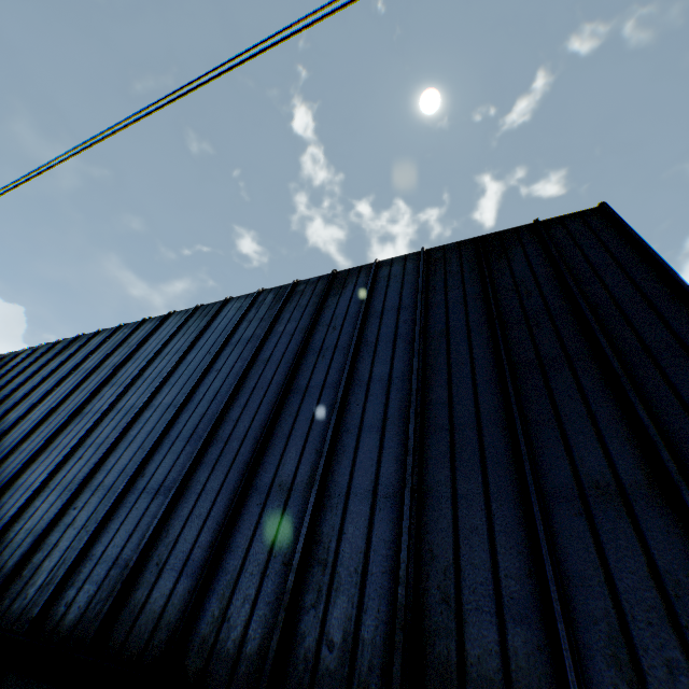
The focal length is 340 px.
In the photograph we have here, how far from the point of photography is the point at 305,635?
395 centimetres

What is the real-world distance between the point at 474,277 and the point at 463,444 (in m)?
4.53

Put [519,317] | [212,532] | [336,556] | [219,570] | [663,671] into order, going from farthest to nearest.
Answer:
[519,317], [212,532], [219,570], [336,556], [663,671]

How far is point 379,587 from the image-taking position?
159 inches

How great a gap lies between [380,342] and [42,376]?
14330 millimetres

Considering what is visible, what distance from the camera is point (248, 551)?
16.3 ft

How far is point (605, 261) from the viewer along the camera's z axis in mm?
6891

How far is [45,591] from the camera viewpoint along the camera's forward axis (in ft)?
18.8

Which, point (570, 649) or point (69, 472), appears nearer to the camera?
point (570, 649)

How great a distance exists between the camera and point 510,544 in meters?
3.90

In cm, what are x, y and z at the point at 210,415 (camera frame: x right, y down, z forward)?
(-303, 159, 778)

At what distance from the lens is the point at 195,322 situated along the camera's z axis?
1222cm

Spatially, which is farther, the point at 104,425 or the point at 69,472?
the point at 104,425

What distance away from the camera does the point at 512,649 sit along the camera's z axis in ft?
10.7

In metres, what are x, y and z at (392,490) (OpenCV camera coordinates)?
(0.68, 2.07, 4.89)

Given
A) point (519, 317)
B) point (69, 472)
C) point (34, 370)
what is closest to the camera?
point (519, 317)

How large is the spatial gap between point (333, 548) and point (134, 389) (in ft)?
27.1

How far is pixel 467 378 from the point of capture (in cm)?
591

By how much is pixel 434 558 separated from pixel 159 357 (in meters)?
10.1

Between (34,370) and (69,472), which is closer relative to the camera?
(69,472)

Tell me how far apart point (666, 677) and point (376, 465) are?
11.1 ft

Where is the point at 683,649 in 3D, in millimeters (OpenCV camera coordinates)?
(2854, 2573, 2904)

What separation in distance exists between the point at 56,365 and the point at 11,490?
732cm
